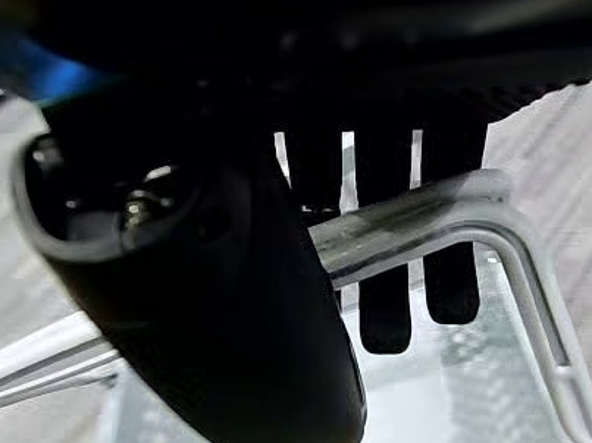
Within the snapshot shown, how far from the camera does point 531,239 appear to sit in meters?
0.10

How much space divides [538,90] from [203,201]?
4.8 cm

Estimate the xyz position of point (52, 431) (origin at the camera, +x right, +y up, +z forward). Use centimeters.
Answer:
(-48.6, -42.5, 90.8)

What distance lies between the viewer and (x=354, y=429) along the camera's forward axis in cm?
8.7

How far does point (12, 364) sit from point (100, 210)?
118 millimetres

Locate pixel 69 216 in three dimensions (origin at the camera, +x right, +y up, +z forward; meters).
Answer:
(-0.032, 0.000, 0.068)

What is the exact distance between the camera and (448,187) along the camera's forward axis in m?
0.10

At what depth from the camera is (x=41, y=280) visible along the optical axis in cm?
134.6

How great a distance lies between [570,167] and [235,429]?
40.24 inches

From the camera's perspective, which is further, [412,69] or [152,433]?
[152,433]

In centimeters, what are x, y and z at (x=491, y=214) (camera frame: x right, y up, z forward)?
(4.2, 0.1, 9.2)

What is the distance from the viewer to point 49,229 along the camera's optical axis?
0.07 metres

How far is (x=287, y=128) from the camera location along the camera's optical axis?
0.226ft

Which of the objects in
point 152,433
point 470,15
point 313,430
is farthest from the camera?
point 152,433

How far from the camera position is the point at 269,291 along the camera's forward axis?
67 mm

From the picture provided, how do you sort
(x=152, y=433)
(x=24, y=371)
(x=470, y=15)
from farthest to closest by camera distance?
(x=152, y=433), (x=24, y=371), (x=470, y=15)

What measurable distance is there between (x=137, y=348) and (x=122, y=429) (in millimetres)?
257

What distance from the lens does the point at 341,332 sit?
0.266 feet

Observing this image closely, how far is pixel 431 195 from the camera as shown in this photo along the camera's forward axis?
9.5cm

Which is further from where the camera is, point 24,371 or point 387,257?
point 24,371

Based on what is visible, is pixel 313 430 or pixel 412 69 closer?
pixel 412 69

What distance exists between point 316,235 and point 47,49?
59mm

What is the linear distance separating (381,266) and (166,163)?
0.05m
